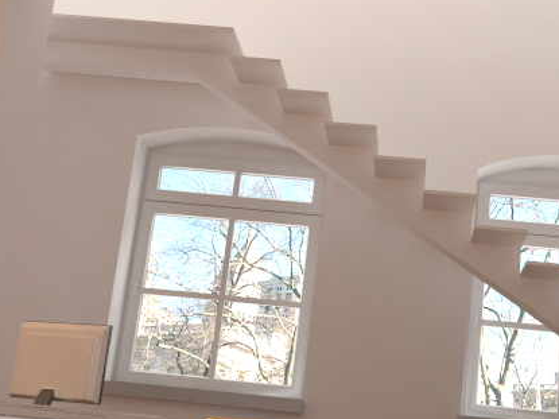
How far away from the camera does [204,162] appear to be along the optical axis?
8368 mm

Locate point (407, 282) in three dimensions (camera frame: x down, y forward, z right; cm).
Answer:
(47, 770, 82)

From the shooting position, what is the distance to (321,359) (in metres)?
7.66

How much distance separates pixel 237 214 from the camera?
8.26 meters

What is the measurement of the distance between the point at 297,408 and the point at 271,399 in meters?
0.17

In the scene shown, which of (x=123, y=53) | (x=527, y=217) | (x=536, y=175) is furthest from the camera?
(x=527, y=217)

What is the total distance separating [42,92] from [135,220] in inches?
42.5

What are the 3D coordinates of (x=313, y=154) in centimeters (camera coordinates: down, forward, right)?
(-34, 726, 21)

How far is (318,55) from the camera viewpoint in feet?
26.6

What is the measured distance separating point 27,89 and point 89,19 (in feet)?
2.08

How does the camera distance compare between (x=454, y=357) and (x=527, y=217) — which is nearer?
(x=454, y=357)

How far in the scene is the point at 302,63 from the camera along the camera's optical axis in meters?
8.10

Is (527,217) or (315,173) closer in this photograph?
(315,173)

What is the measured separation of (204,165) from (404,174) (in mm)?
1833

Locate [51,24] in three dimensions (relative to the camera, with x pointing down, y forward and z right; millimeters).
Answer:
(-1123, 7294, -1379)

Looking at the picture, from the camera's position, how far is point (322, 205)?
821 centimetres

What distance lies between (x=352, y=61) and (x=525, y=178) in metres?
1.44

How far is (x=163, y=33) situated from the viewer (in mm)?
7194

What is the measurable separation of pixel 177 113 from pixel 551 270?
2.84m

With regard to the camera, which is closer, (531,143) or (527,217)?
(531,143)

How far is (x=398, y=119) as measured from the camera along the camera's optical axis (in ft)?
26.1

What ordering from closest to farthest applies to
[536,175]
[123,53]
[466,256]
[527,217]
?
[466,256] < [123,53] < [536,175] < [527,217]

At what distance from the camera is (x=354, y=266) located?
777 centimetres
